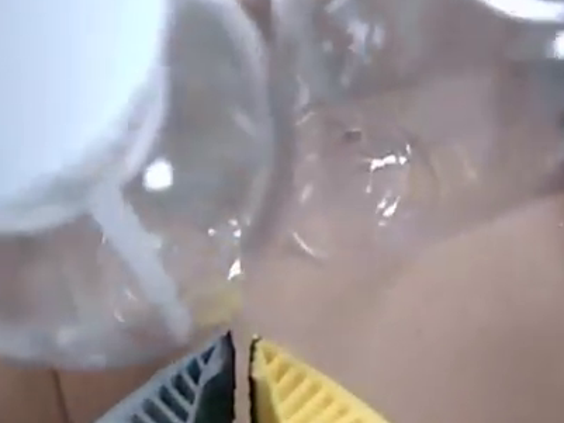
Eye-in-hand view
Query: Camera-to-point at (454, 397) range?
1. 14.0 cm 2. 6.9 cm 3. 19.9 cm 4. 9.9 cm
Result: 1. 14.0 cm
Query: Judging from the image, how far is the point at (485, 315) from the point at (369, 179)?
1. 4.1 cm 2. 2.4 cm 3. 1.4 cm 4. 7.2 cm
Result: 1. 4.1 cm
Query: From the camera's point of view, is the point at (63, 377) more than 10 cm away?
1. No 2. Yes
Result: 2. Yes
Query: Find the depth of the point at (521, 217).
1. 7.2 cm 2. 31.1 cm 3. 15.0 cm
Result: 3. 15.0 cm
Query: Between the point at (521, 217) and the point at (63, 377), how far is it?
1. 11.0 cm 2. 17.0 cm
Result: 1. 11.0 cm
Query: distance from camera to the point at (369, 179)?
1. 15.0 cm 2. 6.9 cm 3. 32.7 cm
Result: 1. 15.0 cm
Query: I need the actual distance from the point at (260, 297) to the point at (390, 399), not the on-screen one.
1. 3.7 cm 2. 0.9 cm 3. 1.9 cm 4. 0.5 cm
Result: 1. 3.7 cm
